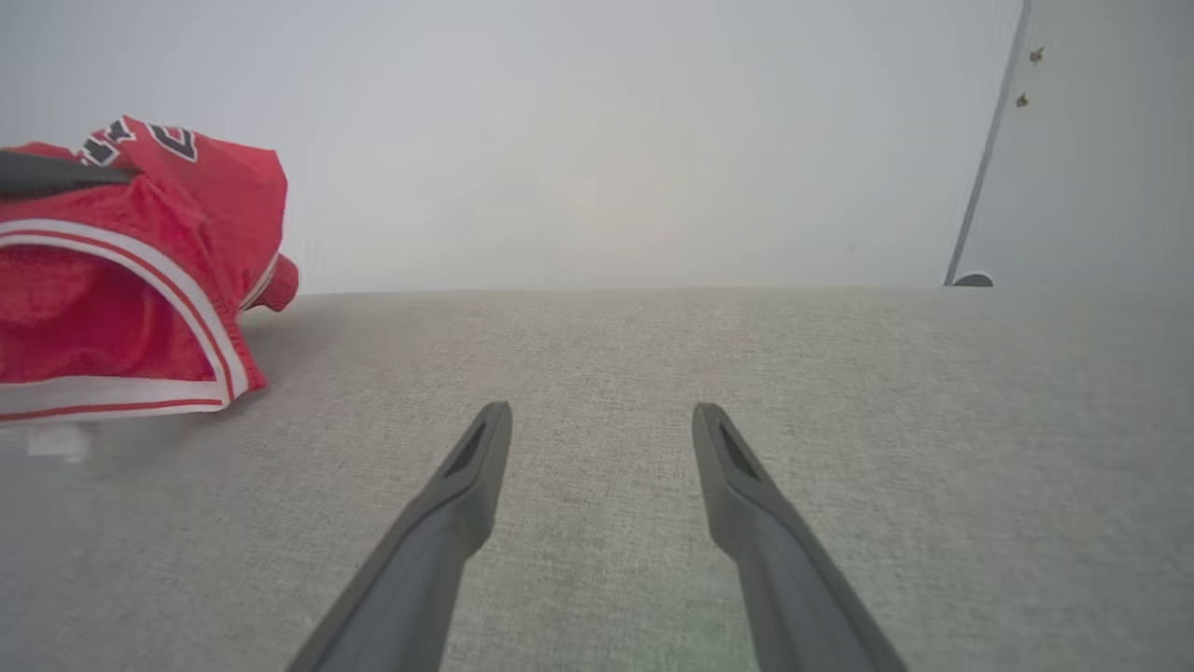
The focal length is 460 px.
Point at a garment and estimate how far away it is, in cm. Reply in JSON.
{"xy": [121, 279], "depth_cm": 22.7}
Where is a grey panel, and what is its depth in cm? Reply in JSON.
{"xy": [1101, 140], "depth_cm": 42.0}
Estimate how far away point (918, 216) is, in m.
0.453
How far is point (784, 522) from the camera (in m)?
0.074
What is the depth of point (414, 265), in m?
0.619
